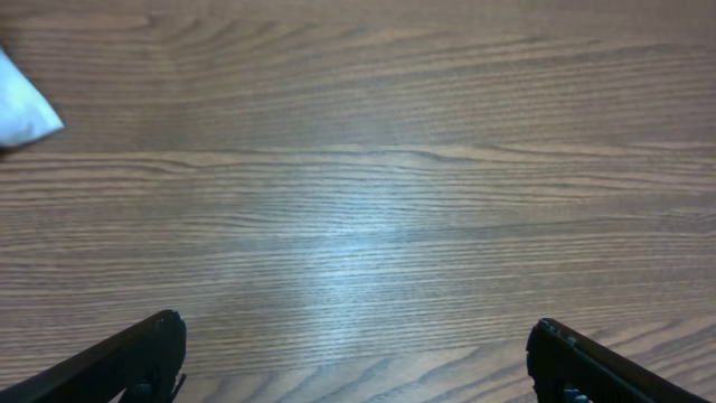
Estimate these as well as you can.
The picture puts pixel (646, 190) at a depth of 339 mm.
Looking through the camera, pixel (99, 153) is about 261 mm away.
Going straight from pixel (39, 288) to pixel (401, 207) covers 252 mm.
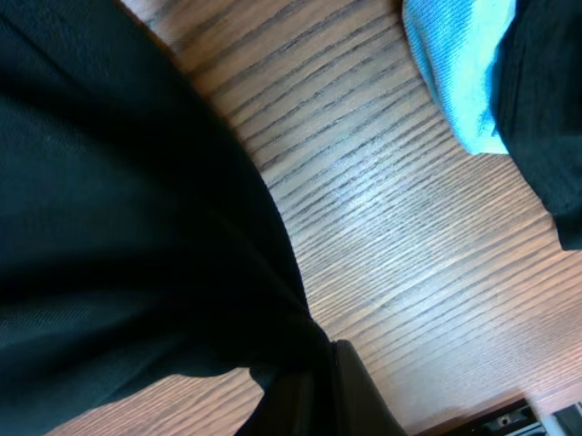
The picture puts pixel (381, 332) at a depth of 222 mm.
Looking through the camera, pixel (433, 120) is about 141 mm away.
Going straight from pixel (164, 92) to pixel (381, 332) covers 170 mm.
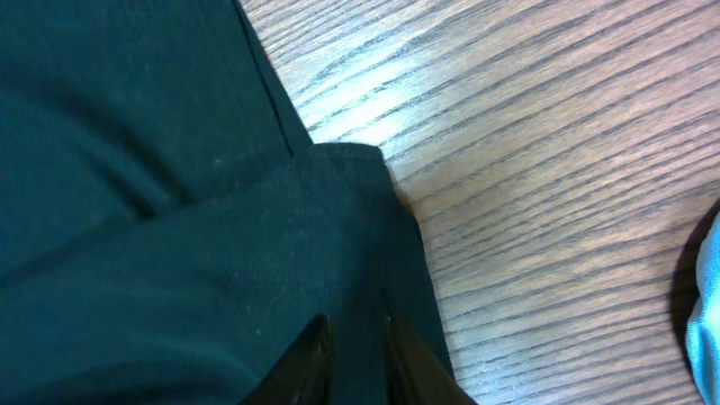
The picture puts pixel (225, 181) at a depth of 177 mm.
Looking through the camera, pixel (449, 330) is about 174 mm away.
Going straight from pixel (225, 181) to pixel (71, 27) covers 108 mm.
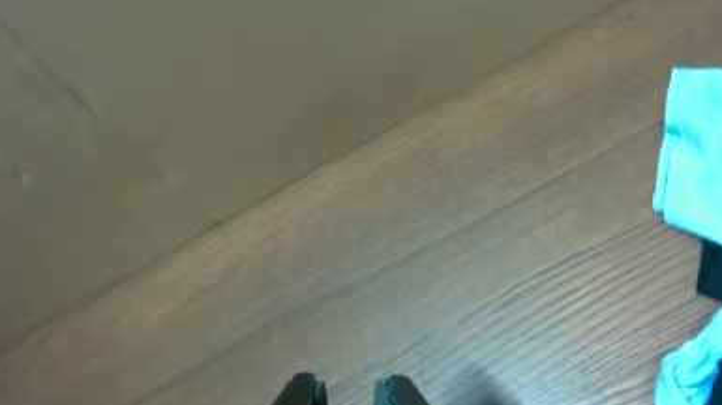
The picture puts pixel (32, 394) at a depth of 731 mm.
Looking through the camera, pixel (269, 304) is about 687 mm away.
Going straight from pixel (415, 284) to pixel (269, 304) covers 169 mm.
